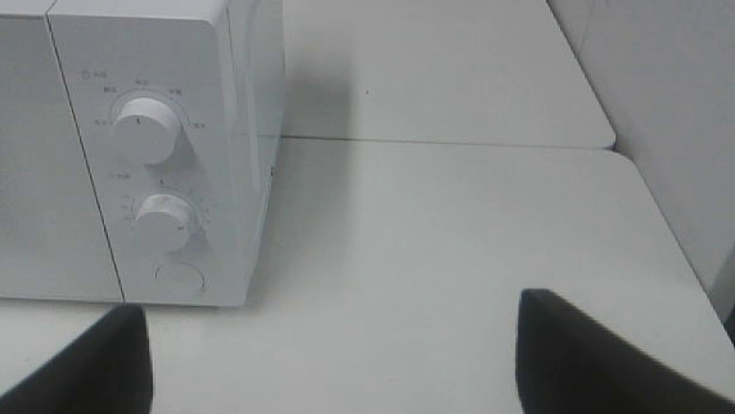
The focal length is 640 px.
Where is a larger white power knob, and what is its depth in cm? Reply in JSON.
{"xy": [148, 129], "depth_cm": 37.2}
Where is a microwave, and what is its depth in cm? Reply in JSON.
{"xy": [99, 30], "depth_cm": 35.2}
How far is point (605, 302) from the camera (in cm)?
52.6
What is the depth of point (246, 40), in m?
0.432
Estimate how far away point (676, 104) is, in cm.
58.7
